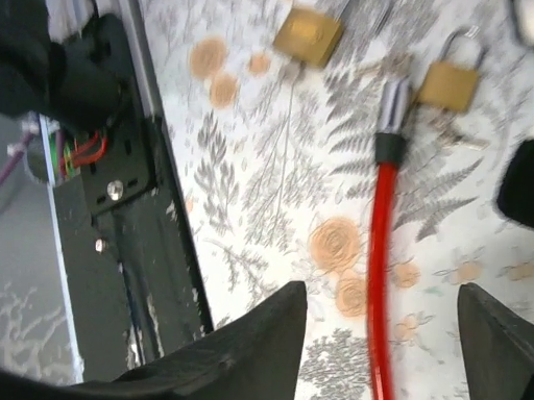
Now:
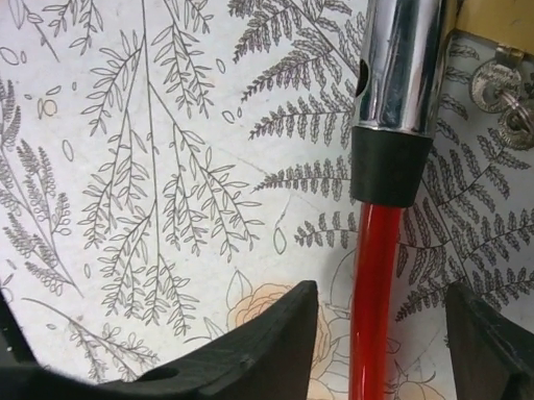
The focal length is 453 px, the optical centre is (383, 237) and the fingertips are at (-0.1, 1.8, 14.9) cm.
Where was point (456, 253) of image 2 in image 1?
[419, 195]
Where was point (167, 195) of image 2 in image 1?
[287, 181]
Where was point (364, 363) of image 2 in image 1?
[375, 253]
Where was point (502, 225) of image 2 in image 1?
[438, 181]
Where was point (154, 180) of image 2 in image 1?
[282, 175]
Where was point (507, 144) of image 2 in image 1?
[440, 146]
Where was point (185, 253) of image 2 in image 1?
[291, 208]
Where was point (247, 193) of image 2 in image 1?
[325, 177]
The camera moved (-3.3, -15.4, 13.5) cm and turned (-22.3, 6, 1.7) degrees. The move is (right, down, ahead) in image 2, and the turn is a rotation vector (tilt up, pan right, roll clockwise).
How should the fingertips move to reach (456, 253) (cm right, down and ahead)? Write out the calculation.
Same point in image 1: (419, 195)
Lens distortion: small
Corrected for the turn = (419, 195) rotated by (22.3, -6, -1.7) degrees = (368, 0)
Parallax in y = 0 − 253 = -253 px
Pixels from centre = 0 − 237 = -237 px
Depth = (focal length × move down − pixels from centre × move ahead) ÷ parallax = (453 × (-15.4) − (-237) × 13.5) ÷ (-253) = (-6976.2 − (-3199.5)) ÷ (-253) = -3776.7 ÷ (-253) = 14.9 cm
Right of the camera = (x − centre x) × depth ÷ focal length = (456 − 383) × 14.9 ÷ 453 = 2.4 cm
Down from the camera = (y − centre y) × depth ÷ focal length = (253 − 237) × 14.9 ÷ 453 = 0.5 cm
Offset = (right, down, depth) − fingertips = (2.4, 0.5, 14.9) − (-0.1, 1.8, 14.9) = (2.5, -1.3, 0.0) cm
Between the fingers? maybe
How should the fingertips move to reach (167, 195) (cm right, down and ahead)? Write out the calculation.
Same point in image 1: (287, 181)
Lens distortion: small
Corrected for the turn = (287, 181) rotated by (22.3, -6, -1.7) degrees = (213, -19)
Parallax in y = -19 − 195 = -214 px
Pixels from centre = -19 − 237 = -256 px
Depth = (focal length × move down − pixels from centre × move ahead) ÷ parallax = (453 × (-15.4) − (-256) × 13.5) ÷ (-214) = (-6976.2 − (-3456)) ÷ (-214) = -3520.2 ÷ (-214) = 16.4 cm
Right of the camera = (x − centre x) × depth ÷ focal length = (167 − 383) × 16.4 ÷ 453 = -7.8 cm
Down from the camera = (y − centre y) × depth ÷ focal length = (195 − 237) × 16.4 ÷ 453 = -1.5 cm
Offset = (right, down, depth) − fingertips = (-7.8, -1.5, 16.4) − (-0.1, 1.8, 14.9) = (-7.7, -3.3, 1.5) cm
Between the fingers? no
